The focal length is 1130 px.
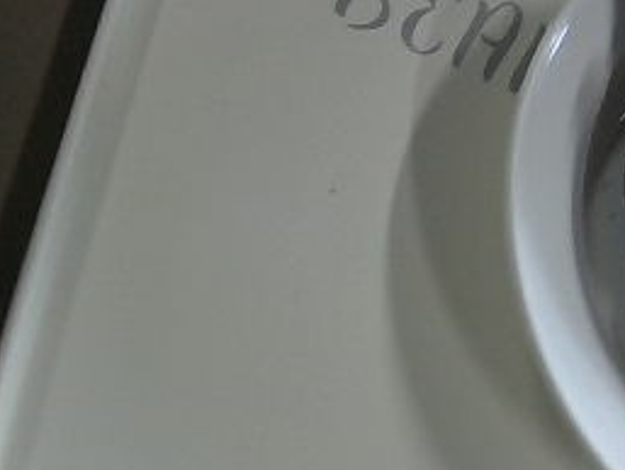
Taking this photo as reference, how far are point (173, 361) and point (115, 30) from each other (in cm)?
8.7

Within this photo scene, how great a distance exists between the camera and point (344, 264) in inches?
12.34

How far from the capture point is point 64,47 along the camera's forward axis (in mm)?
291

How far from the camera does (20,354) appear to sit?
26.4cm

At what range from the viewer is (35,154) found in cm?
28.3

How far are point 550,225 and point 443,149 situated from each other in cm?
3.8

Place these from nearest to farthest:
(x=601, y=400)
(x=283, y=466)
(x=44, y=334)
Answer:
1. (x=44, y=334)
2. (x=283, y=466)
3. (x=601, y=400)

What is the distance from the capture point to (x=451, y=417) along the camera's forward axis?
319mm

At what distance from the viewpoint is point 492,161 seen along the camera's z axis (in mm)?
339

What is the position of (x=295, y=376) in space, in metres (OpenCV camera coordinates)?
(-0.005, 0.038, 0.302)

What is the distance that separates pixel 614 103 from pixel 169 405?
0.521 feet

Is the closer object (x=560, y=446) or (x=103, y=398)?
(x=103, y=398)

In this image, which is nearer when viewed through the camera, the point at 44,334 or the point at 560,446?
the point at 44,334

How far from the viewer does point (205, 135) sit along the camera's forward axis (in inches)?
11.89

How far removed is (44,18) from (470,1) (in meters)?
0.130

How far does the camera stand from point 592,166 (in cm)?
33.5

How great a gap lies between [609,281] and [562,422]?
0.043m

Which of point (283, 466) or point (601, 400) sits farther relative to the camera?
point (601, 400)

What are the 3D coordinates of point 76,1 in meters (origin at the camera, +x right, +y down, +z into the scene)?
(-0.062, -0.061, 0.294)

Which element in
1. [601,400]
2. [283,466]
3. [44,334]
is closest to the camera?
[44,334]

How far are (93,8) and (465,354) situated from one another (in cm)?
14.1

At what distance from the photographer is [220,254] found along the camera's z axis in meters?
0.298

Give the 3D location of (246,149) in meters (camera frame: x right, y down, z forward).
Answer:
(-0.018, -0.023, 0.307)
